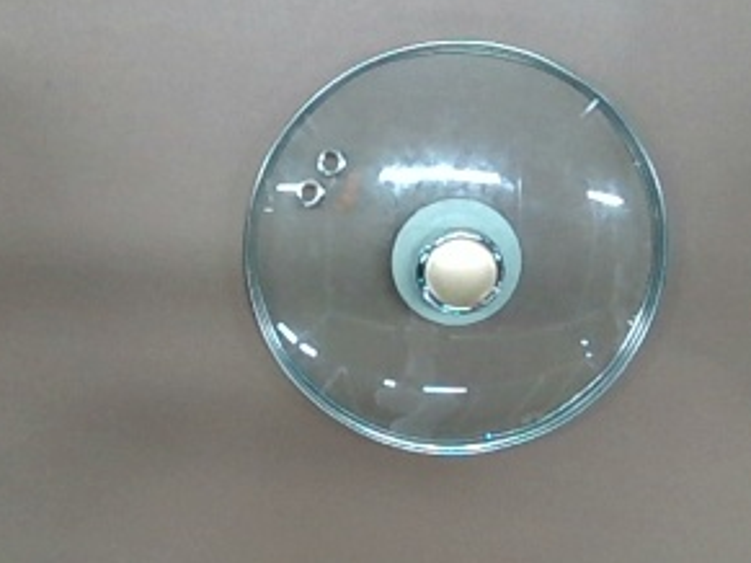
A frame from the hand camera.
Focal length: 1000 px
The lid at x=458, y=236: how wide?
Answer: 0.239 m
Where along the depth axis is the lid at x=458, y=236, counting from the camera?
Answer: 0.538 m
